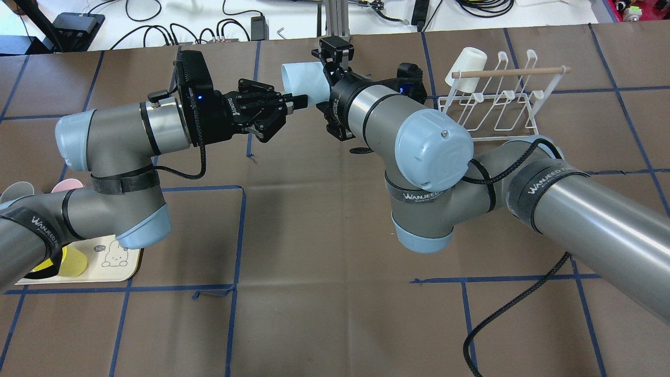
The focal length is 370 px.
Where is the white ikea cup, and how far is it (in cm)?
(470, 59), 81.9 cm
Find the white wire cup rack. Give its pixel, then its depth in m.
(506, 104), 0.950 m
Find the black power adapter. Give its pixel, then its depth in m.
(259, 28), 1.209 m
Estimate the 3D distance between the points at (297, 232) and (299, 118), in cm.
31.6
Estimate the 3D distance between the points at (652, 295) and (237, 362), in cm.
68.4
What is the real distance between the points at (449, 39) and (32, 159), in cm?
118.5
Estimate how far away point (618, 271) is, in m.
0.312
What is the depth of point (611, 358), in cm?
70.4
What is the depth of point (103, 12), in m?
1.302
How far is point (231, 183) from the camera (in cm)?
90.4
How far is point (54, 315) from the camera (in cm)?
79.7
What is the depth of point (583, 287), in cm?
75.8
